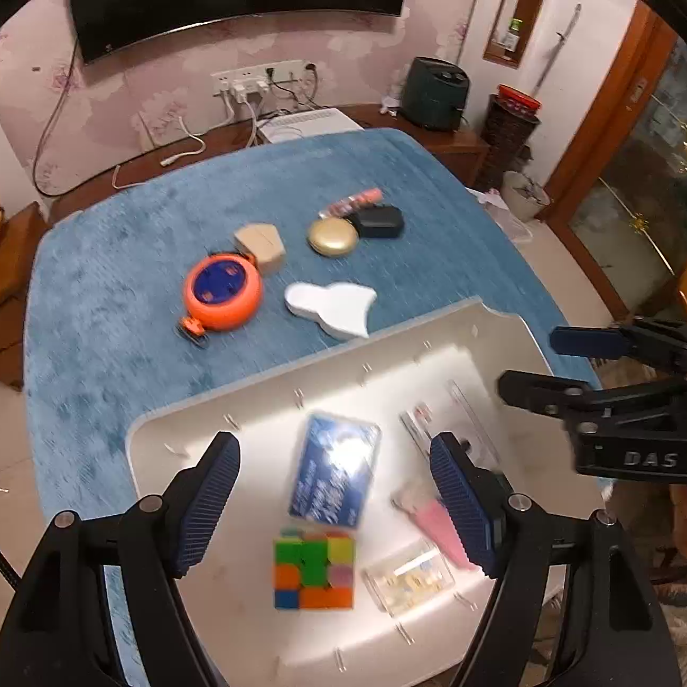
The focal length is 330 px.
the blue booklet or the colour cube nearer to camera It's the colour cube.
Is the breadth of the blue booklet smaller than 10 cm? Reply YES or NO. YES
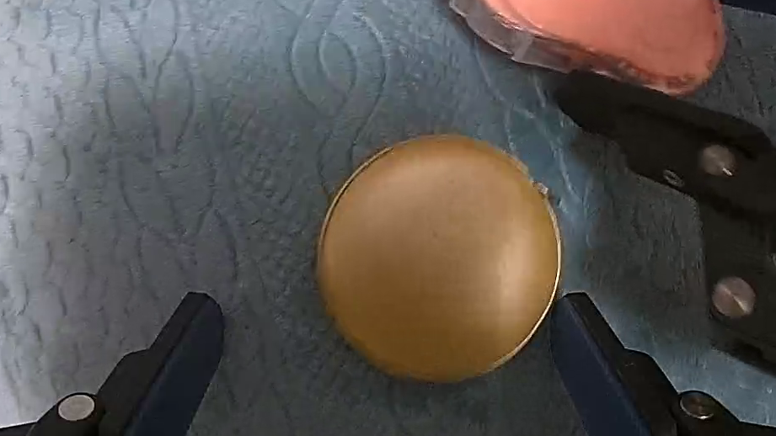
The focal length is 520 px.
Is the breadth of the round gold compact smaller than 9 cm? Reply YES or NO. YES
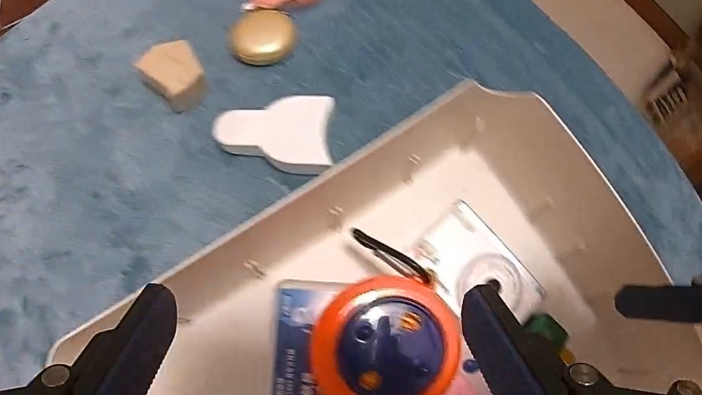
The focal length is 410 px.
Is the breadth of the gold disc smaller than 8 cm? Reply YES or NO. YES
